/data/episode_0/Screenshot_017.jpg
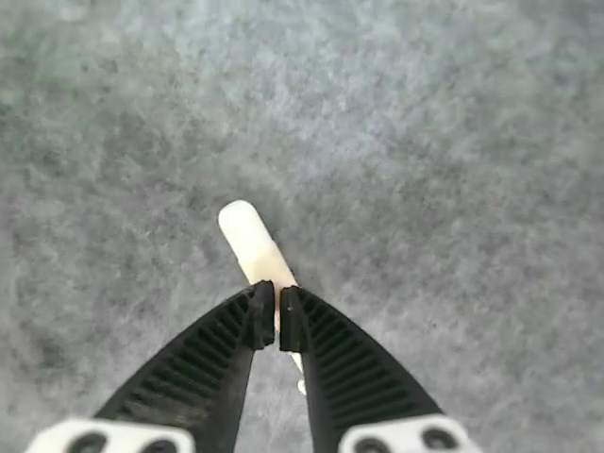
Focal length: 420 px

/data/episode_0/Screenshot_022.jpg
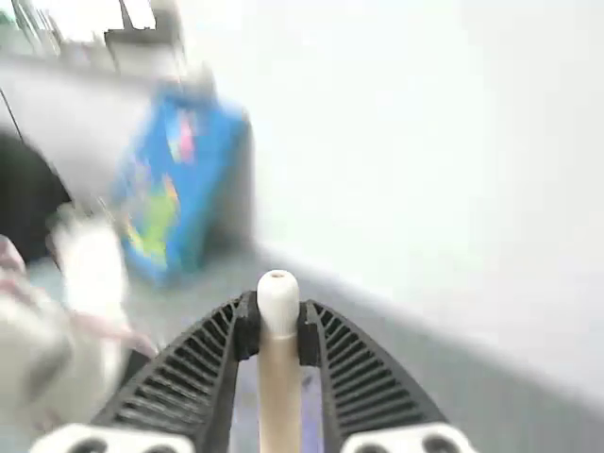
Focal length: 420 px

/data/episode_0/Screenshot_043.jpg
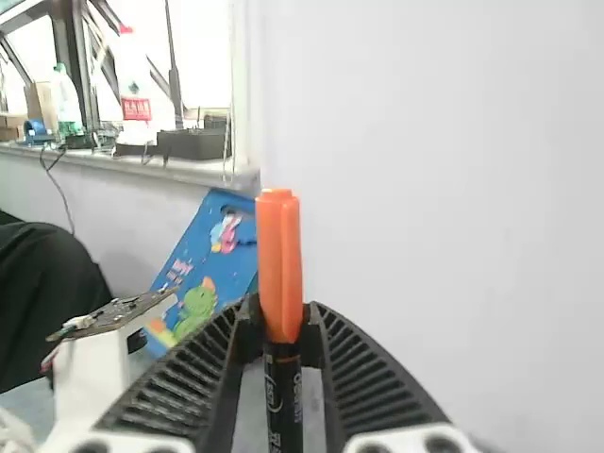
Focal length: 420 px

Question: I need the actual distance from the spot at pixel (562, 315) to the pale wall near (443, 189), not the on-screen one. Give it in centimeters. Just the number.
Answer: 17.1

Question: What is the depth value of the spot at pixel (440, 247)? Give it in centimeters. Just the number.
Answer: 48.6

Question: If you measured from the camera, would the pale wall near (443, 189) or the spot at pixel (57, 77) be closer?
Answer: pale wall near (443, 189)

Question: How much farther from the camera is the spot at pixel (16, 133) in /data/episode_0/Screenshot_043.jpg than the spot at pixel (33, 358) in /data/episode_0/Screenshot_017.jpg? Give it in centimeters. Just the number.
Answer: 155.0

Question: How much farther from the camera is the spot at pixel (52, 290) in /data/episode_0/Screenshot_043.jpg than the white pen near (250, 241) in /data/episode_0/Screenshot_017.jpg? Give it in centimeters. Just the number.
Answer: 82.0

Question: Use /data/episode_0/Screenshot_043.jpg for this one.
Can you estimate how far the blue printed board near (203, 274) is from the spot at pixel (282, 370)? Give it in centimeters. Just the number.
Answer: 57.0

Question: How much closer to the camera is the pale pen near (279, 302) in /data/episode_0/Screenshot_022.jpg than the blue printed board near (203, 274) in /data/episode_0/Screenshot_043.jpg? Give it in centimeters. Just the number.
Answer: 55.7

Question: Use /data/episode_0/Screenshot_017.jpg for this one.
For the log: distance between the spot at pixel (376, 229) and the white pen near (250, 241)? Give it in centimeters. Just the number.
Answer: 3.6

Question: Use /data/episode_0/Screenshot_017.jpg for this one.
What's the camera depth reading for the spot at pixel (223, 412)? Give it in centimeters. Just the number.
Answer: 8.7

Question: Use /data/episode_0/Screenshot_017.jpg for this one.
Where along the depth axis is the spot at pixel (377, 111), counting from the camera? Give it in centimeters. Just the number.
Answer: 11.3

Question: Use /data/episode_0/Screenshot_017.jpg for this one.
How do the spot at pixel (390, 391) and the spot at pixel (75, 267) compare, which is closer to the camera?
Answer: spot at pixel (390, 391)

